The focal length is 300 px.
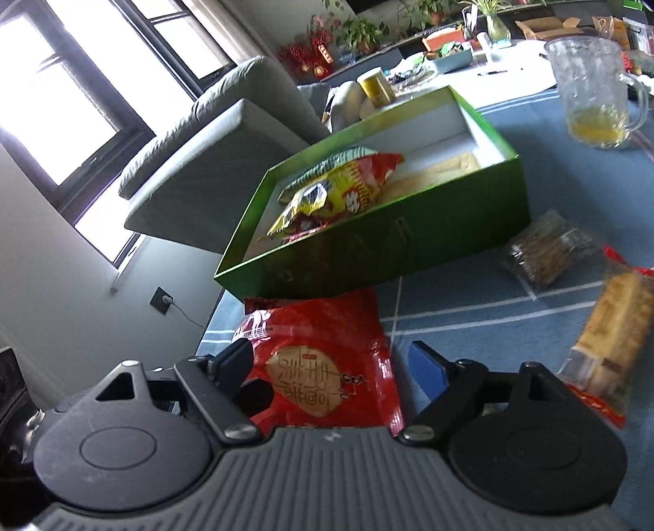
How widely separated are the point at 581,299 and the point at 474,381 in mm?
133

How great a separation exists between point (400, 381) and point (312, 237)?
0.393 ft

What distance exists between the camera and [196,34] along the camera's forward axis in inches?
63.91

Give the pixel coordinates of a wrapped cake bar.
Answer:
(613, 331)

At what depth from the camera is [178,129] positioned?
589 millimetres

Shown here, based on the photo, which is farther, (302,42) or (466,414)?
(302,42)

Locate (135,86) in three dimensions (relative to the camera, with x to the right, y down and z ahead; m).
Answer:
(-1.097, -1.045, 1.216)

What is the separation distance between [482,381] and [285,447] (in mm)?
59

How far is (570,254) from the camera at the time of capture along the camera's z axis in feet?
0.482

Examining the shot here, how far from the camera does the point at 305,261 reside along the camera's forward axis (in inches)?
9.63

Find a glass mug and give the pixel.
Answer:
(593, 94)

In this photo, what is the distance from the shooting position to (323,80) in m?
2.048

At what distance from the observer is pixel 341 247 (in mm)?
229

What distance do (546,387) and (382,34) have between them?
98.43 inches

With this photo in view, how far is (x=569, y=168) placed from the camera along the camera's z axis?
0.666 feet

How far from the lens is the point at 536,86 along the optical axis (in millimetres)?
482

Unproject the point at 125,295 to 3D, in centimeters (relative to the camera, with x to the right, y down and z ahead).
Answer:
(-77.3, 8.9, 96.1)

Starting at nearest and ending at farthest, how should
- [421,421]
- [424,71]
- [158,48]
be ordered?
[421,421] → [424,71] → [158,48]

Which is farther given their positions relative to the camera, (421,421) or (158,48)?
(158,48)
